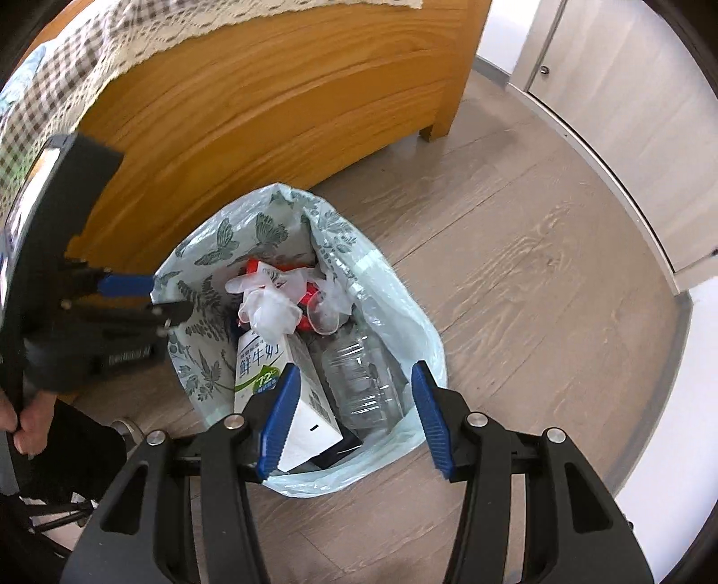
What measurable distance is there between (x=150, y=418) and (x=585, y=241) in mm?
1034

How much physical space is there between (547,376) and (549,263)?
0.750 feet

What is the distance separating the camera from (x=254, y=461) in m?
0.06

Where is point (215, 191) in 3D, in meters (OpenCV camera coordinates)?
(-0.182, -0.136, 0.304)

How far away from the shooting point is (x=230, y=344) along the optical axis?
335 millimetres

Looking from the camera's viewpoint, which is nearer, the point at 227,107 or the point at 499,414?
the point at 227,107

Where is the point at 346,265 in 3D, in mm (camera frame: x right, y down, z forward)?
(-9, -28, 237)

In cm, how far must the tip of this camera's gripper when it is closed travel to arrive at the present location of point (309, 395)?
12.5

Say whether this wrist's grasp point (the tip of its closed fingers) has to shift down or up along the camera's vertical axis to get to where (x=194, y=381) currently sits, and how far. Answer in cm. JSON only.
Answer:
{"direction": "down", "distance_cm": 4.1}

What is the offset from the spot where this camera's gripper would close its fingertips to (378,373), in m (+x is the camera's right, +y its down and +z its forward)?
(0.021, 0.040, 0.147)

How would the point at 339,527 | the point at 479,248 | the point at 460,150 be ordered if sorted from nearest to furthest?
1. the point at 339,527
2. the point at 479,248
3. the point at 460,150

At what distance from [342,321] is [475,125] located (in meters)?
0.62

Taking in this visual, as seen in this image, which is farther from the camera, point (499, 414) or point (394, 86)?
point (499, 414)

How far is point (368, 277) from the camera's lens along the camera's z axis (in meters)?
0.23

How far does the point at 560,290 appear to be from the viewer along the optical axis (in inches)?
17.85

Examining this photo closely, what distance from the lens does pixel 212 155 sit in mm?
254

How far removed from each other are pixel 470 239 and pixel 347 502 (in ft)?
1.69

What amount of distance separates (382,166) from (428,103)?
16.6 cm

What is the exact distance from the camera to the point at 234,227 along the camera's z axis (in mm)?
242

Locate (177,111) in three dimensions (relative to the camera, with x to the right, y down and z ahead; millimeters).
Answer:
(-170, -176, 174)

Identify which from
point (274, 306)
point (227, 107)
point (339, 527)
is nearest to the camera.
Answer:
point (227, 107)

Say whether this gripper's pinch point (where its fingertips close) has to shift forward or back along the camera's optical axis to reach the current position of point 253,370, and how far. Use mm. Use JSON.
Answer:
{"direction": "forward", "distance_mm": 137}

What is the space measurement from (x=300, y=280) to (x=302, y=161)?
7.24 inches

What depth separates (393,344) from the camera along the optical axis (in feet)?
0.84

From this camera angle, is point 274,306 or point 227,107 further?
point 274,306

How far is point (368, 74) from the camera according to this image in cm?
28.2

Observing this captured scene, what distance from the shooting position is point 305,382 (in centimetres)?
25.3
